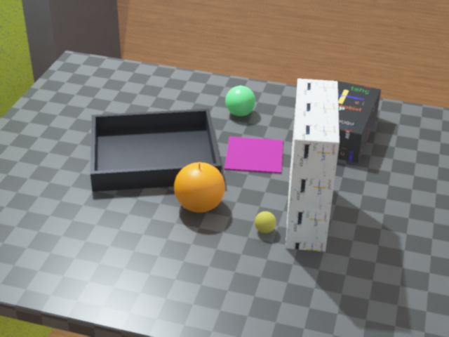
Query: Check whether the distance from the camera to the ball near (265,222) exceeds 7.9ft.
Result: No
Query: Which has the larger depth value, the box near (313,164) or the tile near (254,155)?
Result: The tile
Query: what depth is the spot at (37,220) at
Result: Approximately 3.9ft
Query: What's the depth to the spot at (146,117)?
Result: Approximately 4.5ft
